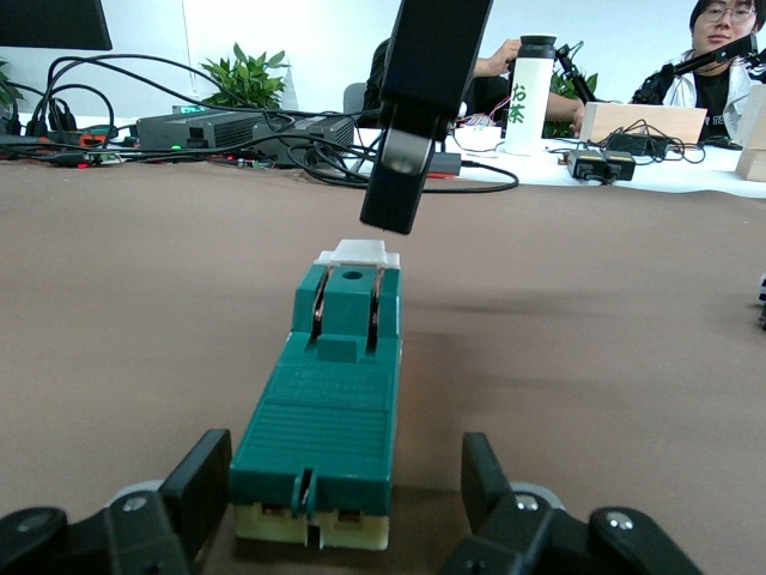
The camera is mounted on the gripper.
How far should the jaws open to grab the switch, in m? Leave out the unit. 0.044
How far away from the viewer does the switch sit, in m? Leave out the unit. 0.144
